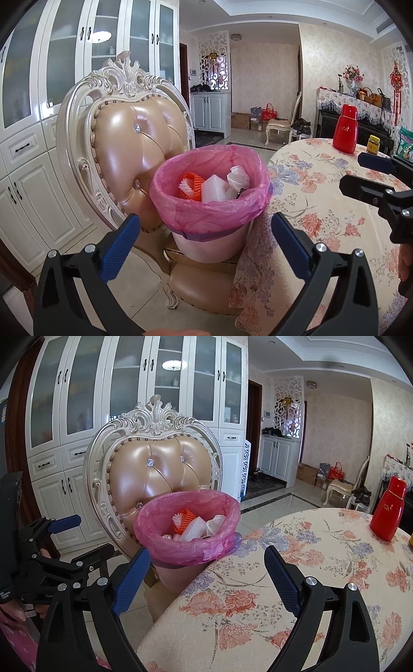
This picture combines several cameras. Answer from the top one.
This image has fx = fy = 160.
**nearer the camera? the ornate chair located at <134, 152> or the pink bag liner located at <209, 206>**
The pink bag liner.

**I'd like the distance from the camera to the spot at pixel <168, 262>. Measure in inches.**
17.8 inches.

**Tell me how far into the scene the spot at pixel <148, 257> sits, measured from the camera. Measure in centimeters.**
35.9 centimeters.

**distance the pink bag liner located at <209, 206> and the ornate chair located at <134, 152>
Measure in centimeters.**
20.5 centimeters.

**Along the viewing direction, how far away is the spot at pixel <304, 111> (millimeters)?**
2231 millimeters.

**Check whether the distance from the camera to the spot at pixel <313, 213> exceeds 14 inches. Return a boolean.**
False

